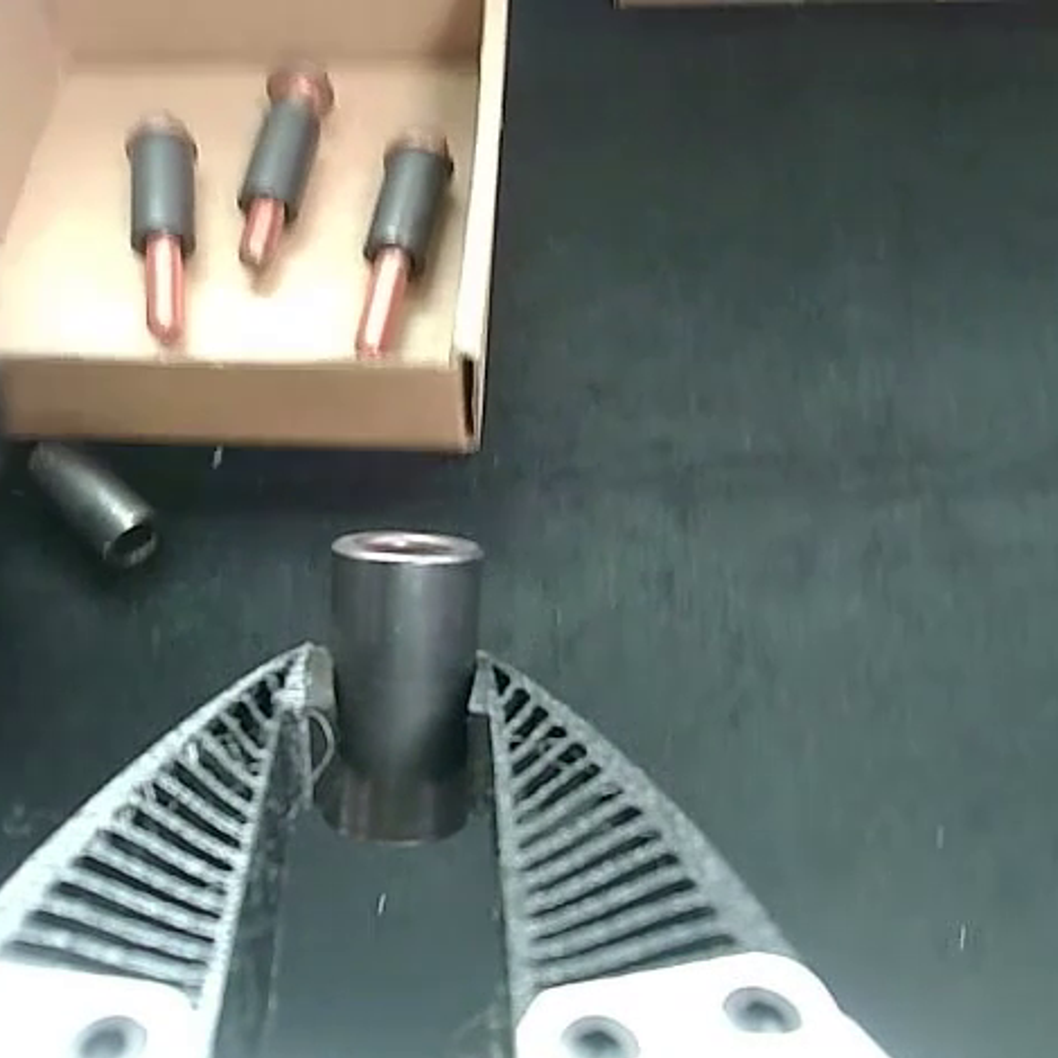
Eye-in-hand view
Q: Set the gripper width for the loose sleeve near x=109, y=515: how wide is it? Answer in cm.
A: 1.7 centimetres
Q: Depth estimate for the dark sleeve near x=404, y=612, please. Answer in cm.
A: 12.0 centimetres
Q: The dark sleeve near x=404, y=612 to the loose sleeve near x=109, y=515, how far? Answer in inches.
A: 5.9 inches
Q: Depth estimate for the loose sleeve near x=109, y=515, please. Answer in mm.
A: 249 millimetres
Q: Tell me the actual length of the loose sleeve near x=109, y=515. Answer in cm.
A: 4.0 centimetres
